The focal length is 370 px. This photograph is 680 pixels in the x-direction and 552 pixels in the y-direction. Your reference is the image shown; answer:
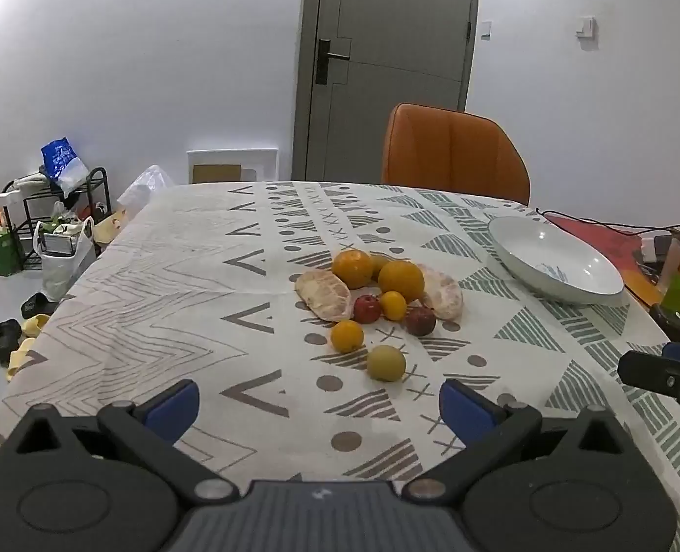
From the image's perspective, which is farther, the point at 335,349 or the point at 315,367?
the point at 335,349

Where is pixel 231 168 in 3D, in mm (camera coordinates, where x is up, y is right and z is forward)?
(539, -534, 1702)

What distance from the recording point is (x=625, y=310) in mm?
379

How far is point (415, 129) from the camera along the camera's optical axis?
0.869 metres

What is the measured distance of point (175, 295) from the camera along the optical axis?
0.310m

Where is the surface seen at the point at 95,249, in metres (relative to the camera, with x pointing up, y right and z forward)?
(0.148, -1.177, 1.479)

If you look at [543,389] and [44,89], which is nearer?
[543,389]

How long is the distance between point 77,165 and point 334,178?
1.366 metres

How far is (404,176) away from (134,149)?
1.467 meters

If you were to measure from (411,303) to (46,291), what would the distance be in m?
1.824

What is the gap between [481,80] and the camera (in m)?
1.577

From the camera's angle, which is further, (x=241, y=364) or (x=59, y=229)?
(x=59, y=229)

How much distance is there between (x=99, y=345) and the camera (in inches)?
9.49

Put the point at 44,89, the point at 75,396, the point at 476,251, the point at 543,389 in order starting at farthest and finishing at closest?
1. the point at 44,89
2. the point at 476,251
3. the point at 543,389
4. the point at 75,396

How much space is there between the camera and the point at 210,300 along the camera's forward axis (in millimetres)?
310

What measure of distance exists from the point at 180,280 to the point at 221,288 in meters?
0.045

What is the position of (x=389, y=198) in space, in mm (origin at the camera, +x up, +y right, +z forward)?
(130, 84, 602)

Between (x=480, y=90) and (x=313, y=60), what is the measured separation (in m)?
0.853

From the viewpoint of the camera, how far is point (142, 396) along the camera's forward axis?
0.681ft

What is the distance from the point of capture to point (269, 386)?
236mm

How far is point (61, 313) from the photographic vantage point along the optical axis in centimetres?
26.3

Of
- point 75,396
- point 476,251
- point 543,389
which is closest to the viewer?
point 75,396

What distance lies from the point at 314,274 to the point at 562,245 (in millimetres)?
392
